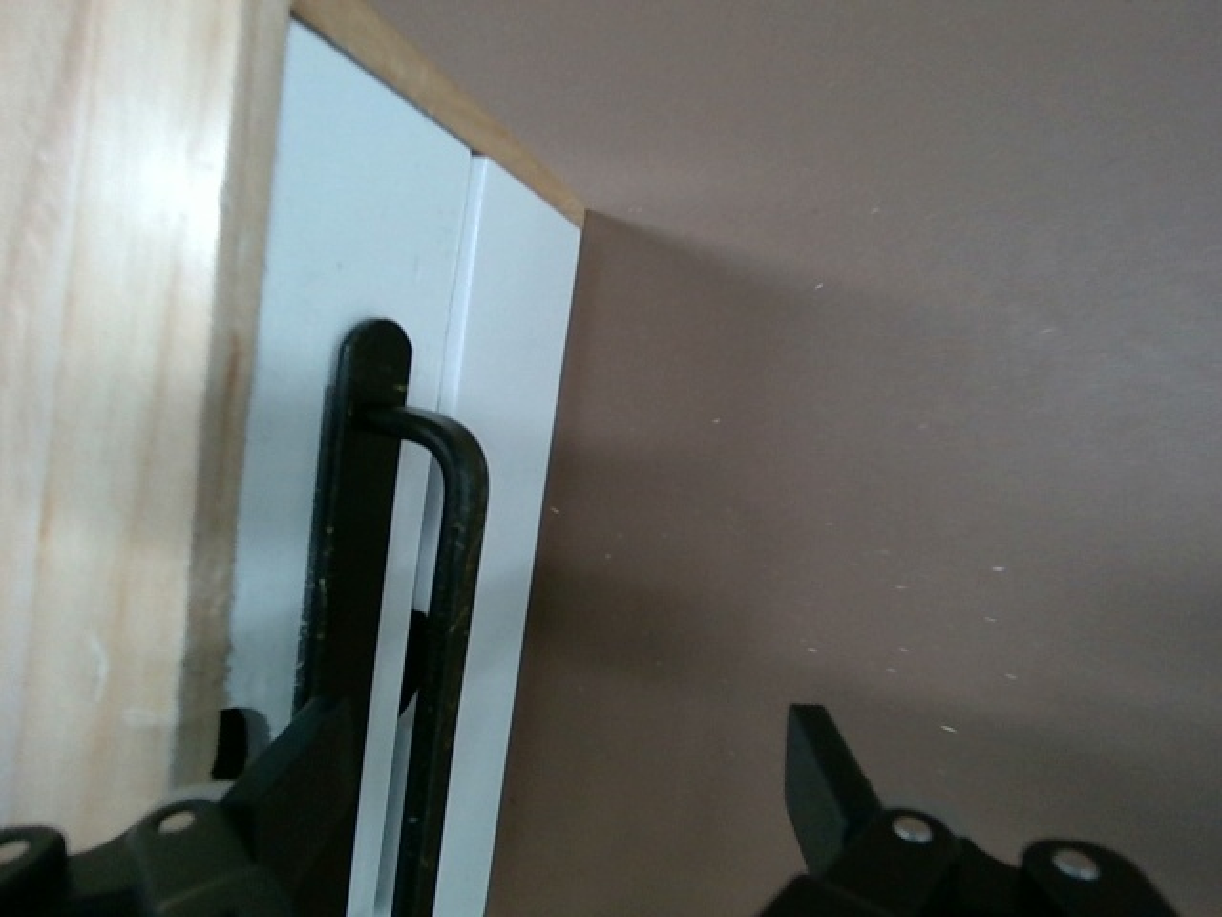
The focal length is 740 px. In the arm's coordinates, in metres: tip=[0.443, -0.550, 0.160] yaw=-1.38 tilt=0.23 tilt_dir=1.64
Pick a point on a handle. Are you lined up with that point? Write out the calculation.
Handle: at (447, 574)
Spot straight below the gripper: (682, 583)
Gap right in the image ≈ -0.035 m
Gap up in the image ≈ 0.034 m
Image right, in the arm's axes = (cos(yaw), sin(yaw)) = (cos(-1.38), sin(-1.38)) = (0.190, -0.982)
Image up, in the arm's axes = (-sin(yaw), cos(yaw)) = (0.982, 0.190)
Move = gap right × image right + gap up × image up = -0.035 × (0.190, -0.982) + 0.034 × (0.982, 0.190) = (0.027, 0.041) m
Goal = tip + move = (0.443, -0.550) + (0.027, 0.041) = (0.470, -0.509) m
Length of the move = √(0.027² + 0.041²) = 0.049 m
Lined up (within 0.02 m)? 0.049 ≥ 0.02, so no
